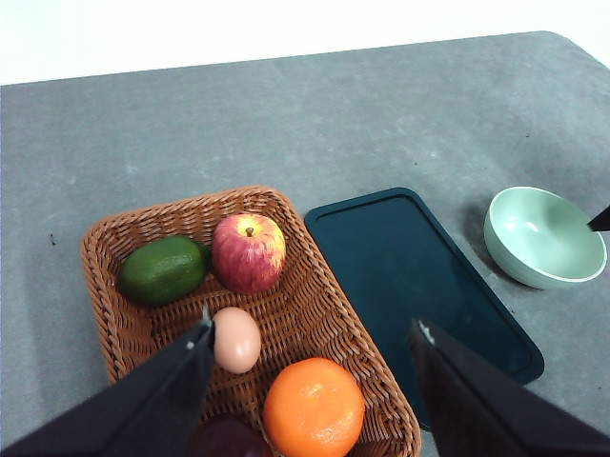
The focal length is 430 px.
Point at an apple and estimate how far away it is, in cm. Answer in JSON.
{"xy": [249, 245], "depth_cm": 38.7}
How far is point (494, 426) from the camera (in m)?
0.079
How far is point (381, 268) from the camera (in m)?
0.492
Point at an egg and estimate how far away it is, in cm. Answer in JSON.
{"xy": [238, 335], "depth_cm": 36.6}
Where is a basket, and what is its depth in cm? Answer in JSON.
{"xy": [306, 318], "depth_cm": 41.6}
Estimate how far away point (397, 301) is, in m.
0.467
